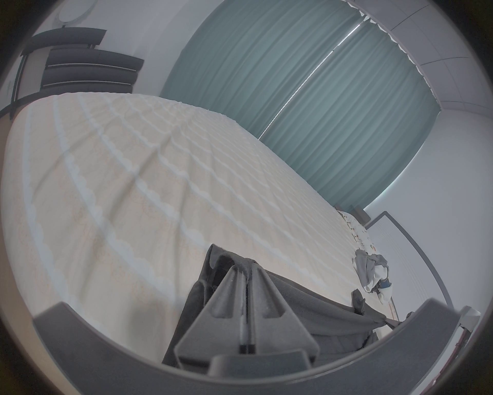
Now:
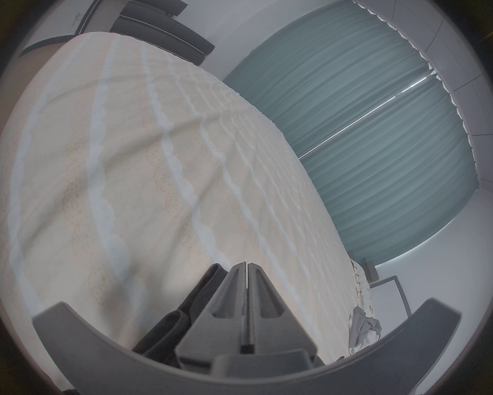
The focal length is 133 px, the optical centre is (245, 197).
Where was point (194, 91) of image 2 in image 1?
[141, 122]
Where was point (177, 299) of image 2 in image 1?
[192, 281]
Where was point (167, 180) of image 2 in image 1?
[153, 209]
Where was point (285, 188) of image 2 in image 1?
[249, 174]
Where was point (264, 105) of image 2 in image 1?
[210, 99]
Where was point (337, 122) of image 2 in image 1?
[283, 93]
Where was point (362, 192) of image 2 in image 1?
[327, 148]
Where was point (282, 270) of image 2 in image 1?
[264, 240]
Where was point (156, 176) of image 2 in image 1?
[145, 210]
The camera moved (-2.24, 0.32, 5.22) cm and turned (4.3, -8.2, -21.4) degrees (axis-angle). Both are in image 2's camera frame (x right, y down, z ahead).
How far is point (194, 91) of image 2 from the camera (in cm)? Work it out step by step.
Same point in image 1: (141, 122)
Lens distortion: too large to triangulate
Estimated depth ≈ 24.7 cm
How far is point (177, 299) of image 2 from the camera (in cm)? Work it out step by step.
Same point in image 1: (192, 281)
Lens distortion: too large to triangulate
Estimated depth ≈ 7.5 cm
